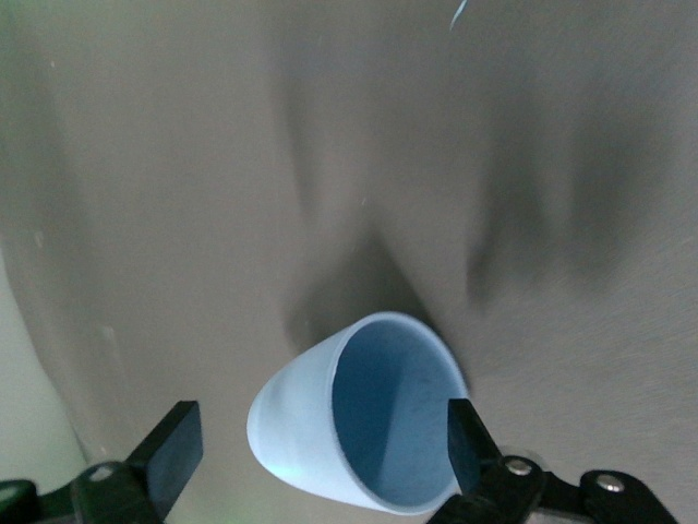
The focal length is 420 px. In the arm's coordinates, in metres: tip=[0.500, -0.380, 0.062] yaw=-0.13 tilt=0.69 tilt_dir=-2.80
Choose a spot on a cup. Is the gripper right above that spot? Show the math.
Cup: at (316, 420)
Where the gripper would land: (325, 426)
Offset right in the picture ≈ 0.005 m, ignoring height (the point only appears left of the landing spot because of the viewpoint)
Offset up in the picture ≈ 0.012 m
Picture right, in the arm's axes = (cos(yaw), sin(yaw)) = (cos(-0.13), sin(-0.13)) = (0.992, -0.130)
Picture up, in the arm's axes = (-sin(yaw), cos(yaw)) = (0.130, 0.992)
Move = offset right × picture right + offset up × picture up = 0.005 × (0.992, -0.130) + 0.012 × (0.130, 0.992) = (0.007, 0.011) m
Target = tip + move = (0.500, -0.380) + (0.007, 0.011) = (0.507, -0.369) m
Distance to move = √(0.007² + 0.011²) = 0.013 m
Lined up (within 0.02 m)? 0.013 < 0.02, so yes
